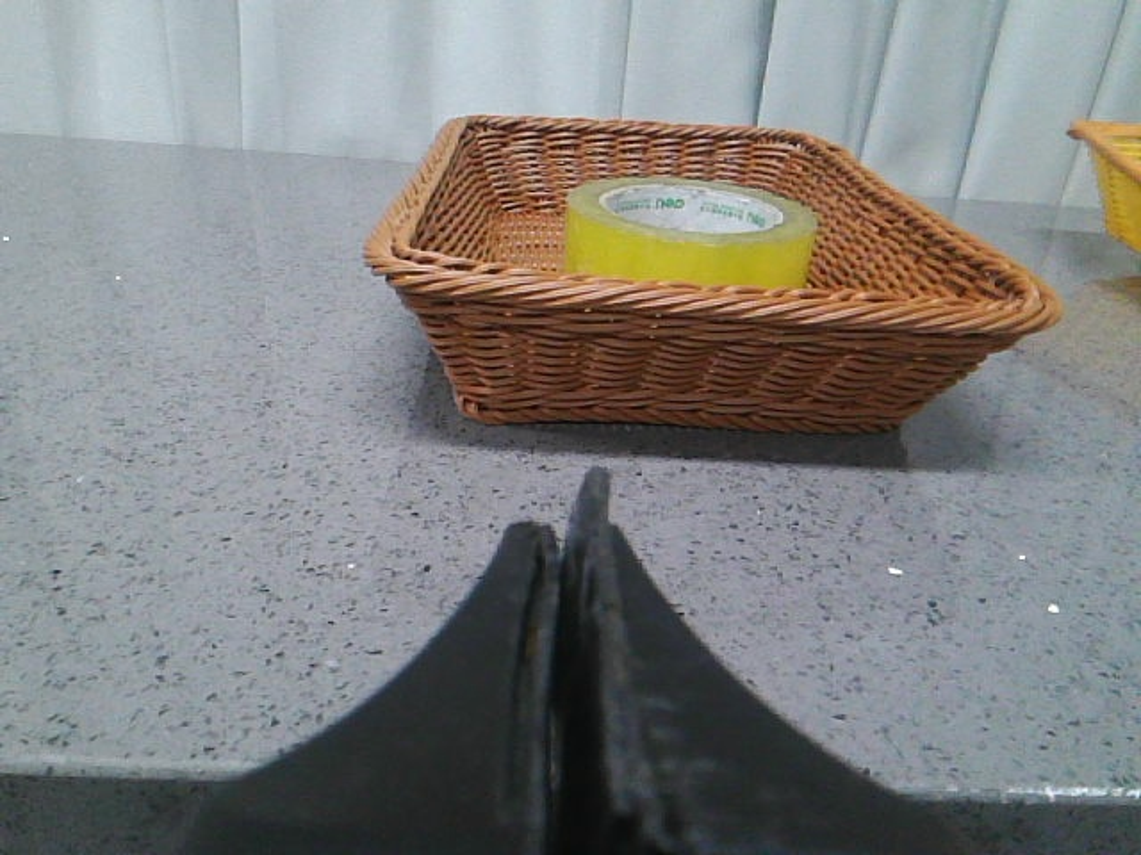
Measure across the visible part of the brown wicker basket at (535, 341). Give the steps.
Physical span ≈ 23.2 cm
Opposite edges: (369, 266), (1043, 284)
Span in the image = √((1043 - 369)² + (284 - 266)²) = 674 px
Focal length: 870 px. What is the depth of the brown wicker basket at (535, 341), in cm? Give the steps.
Distance from the camera = focal length × physical span / span in the image = 870 × 23.2 / 674 = 29.9 cm
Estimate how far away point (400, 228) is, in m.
0.313
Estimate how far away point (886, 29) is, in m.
0.715
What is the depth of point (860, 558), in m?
0.265
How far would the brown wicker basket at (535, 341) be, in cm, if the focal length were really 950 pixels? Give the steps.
Distance from the camera = focal length × physical span / span in the image = 950 × 23.2 / 674 = 32.7 cm
